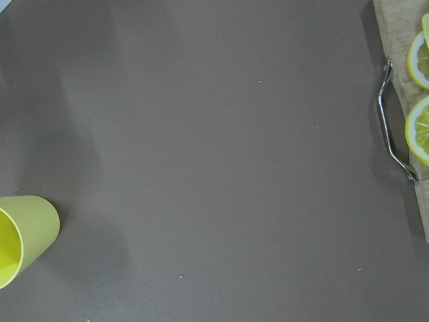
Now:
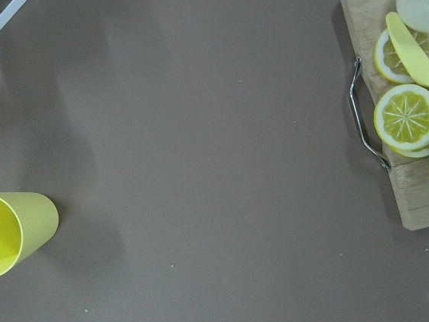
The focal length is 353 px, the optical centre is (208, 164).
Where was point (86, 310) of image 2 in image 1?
[87, 321]
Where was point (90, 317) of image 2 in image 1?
out of view
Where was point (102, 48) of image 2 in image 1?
[110, 41]
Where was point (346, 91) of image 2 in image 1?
[374, 96]
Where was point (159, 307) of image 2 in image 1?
[165, 320]
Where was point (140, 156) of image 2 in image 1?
[149, 160]
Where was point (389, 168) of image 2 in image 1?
[416, 181]
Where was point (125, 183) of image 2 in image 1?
[132, 188]
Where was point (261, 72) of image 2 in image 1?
[283, 73]
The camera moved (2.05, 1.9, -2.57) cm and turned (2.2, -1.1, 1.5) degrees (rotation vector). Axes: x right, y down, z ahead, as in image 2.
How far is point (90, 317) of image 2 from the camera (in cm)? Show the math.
Same point in image 1: out of view, so can't triangulate
Estimated depth ≈ 38.7 cm
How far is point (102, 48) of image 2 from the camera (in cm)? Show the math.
Same point in image 1: (110, 41)
Lens distortion: small
With the camera's turn undone = (110, 41) rotated by (-2.2, 1.1, -1.5) degrees = (115, 59)
Parallax in x = 115 - 102 = 13 px
Pixels from centre = 115 - 208 = -93 px
Depth = (focal length · move right - pixels from centre · move ahead) / parallax = (353 · 2.05 - (-93) · (-2.57)) / 13 = (723.65 - 239.01) / 13 = 484.64 / 13 = 37.3 cm
